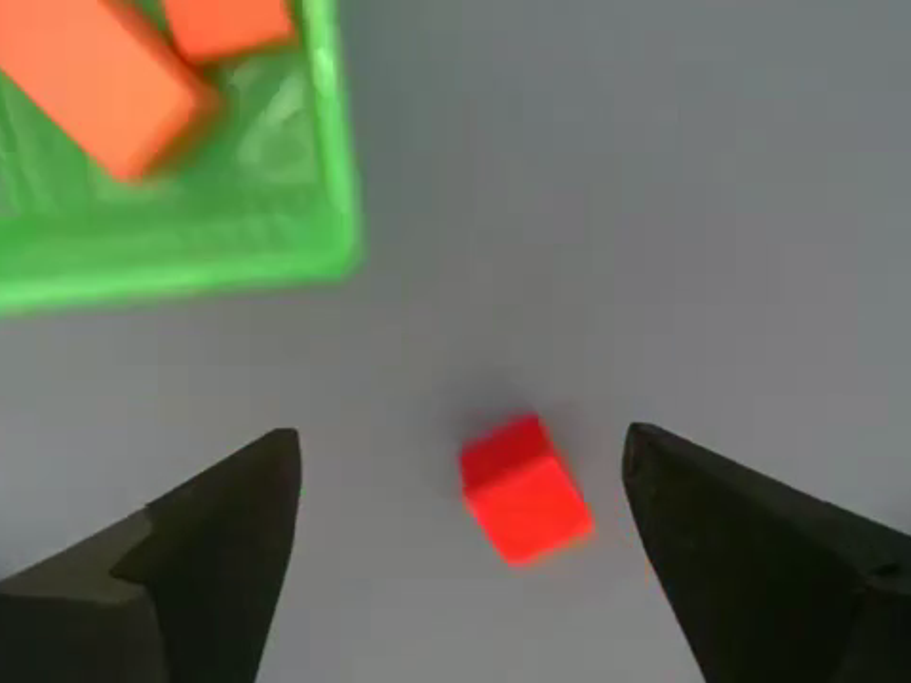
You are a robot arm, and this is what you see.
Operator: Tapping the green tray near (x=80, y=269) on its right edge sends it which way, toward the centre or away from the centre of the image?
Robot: away from the centre
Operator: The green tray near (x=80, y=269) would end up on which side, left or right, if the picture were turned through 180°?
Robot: right
